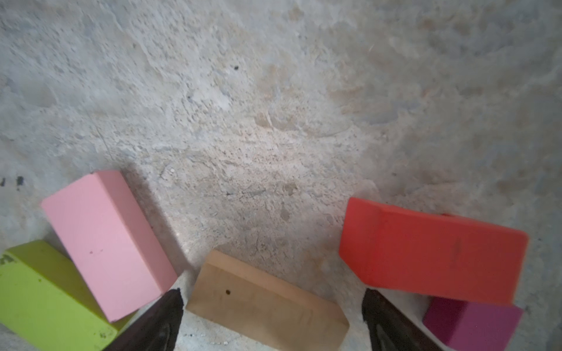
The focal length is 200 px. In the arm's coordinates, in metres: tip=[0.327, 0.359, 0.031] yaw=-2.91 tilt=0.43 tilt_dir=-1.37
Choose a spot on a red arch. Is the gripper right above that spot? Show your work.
Red arch: pixel (431, 252)
Going straight down, the gripper lands at: (268, 301)
Offset right in the image: about 0.063 m
Offset up in the image: about 0.027 m
Image right, in the arm's axes = (cos(yaw), sin(yaw)) = (cos(-2.91), sin(-2.91)) = (-0.973, -0.230)
Image up, in the arm's axes = (-sin(yaw), cos(yaw)) = (0.230, -0.973)
Move = offset right * image right + offset up * image up = 0.063 * (-0.973, -0.230) + 0.027 * (0.230, -0.973) = (-0.055, -0.041) m
New position = tip + move = (0.327, 0.359) + (-0.055, -0.041) = (0.272, 0.318) m
Distance to move = sqrt((-0.055)^2 + (-0.041)^2) = 0.069 m
Lined up (within 0.02 m)? 0.069 >= 0.02, so no
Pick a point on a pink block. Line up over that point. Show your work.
Pink block: pixel (106, 239)
Going straight down, the gripper lands at: (268, 301)
Offset right in the image: about -0.071 m
Offset up in the image: about 0.030 m
Image right, in the arm's axes = (cos(yaw), sin(yaw)) = (cos(-2.91), sin(-2.91)) = (-0.973, -0.230)
Image up, in the arm's axes = (-sin(yaw), cos(yaw)) = (0.230, -0.973)
Move = offset right * image right + offset up * image up = -0.071 * (-0.973, -0.230) + 0.030 * (0.230, -0.973) = (0.076, -0.013) m
New position = tip + move = (0.327, 0.359) + (0.076, -0.013) = (0.403, 0.346) m
Distance to move = sqrt(0.076^2 + (-0.013)^2) = 0.077 m
Lined up before moving (within 0.02 m)? 0.077 >= 0.02, so no
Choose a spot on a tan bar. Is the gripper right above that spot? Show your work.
Tan bar: pixel (267, 300)
Going straight down, the gripper lands at: (268, 301)
Offset right in the image: about -0.001 m
Offset up in the image: about 0.002 m
Image right, in the arm's axes = (cos(yaw), sin(yaw)) = (cos(-2.91), sin(-2.91)) = (-0.973, -0.230)
Image up, in the arm's axes = (-sin(yaw), cos(yaw)) = (0.230, -0.973)
Move = offset right * image right + offset up * image up = -0.001 * (-0.973, -0.230) + 0.002 * (0.230, -0.973) = (0.001, -0.002) m
New position = tip + move = (0.327, 0.359) + (0.001, -0.002) = (0.328, 0.357) m
Distance to move = sqrt(0.001^2 + (-0.002)^2) = 0.002 m
Lined up (within 0.02 m)? 0.002 < 0.02, so yes
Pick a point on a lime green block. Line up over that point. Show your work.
Lime green block: pixel (45, 297)
Going straight down, the gripper lands at: (268, 301)
Offset right in the image: about -0.100 m
Offset up in the image: about 0.005 m
Image right, in the arm's axes = (cos(yaw), sin(yaw)) = (cos(-2.91), sin(-2.91)) = (-0.973, -0.230)
Image up, in the arm's axes = (-sin(yaw), cos(yaw)) = (0.230, -0.973)
Move = offset right * image right + offset up * image up = -0.100 * (-0.973, -0.230) + 0.005 * (0.230, -0.973) = (0.098, 0.018) m
New position = tip + move = (0.327, 0.359) + (0.098, 0.018) = (0.425, 0.377) m
Distance to move = sqrt(0.098^2 + 0.018^2) = 0.100 m
Lined up before moving (within 0.02 m)? 0.100 >= 0.02, so no
